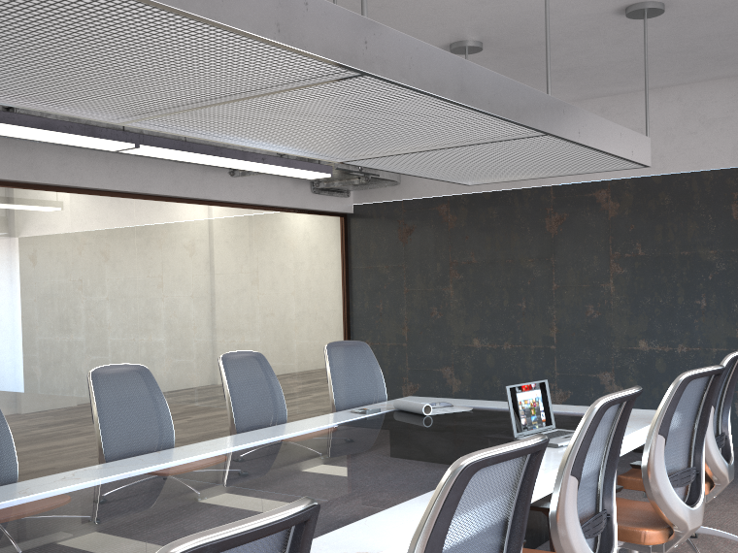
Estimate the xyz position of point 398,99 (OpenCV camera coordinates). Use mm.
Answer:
(123, -732, 3594)

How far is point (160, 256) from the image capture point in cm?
793

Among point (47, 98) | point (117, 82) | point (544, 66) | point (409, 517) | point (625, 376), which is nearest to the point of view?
point (409, 517)

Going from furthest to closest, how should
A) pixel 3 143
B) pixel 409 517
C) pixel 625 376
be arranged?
pixel 625 376, pixel 3 143, pixel 409 517

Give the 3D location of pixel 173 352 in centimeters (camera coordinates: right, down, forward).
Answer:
(-182, 71, 801)

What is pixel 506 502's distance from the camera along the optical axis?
2.26 meters

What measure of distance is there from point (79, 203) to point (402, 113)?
13.9 feet

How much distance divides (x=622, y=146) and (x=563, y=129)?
0.94 meters

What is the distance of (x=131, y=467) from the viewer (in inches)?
153

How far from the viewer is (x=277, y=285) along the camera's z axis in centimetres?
924

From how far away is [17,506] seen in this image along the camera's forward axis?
3219mm

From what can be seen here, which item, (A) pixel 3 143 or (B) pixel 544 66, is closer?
(A) pixel 3 143

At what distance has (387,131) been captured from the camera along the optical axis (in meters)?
4.31

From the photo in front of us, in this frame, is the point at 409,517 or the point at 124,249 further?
the point at 124,249

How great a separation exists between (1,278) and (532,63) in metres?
4.56

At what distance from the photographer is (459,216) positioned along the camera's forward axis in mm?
9410

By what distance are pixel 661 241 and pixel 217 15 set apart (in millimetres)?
6571

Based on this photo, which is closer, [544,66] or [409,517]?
[409,517]

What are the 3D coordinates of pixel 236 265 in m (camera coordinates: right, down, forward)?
(-1.34, -0.11, 8.74)

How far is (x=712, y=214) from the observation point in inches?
311

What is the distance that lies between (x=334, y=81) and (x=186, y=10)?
90 cm

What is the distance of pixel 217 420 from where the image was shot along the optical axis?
27.7 feet

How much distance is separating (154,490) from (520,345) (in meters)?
6.09
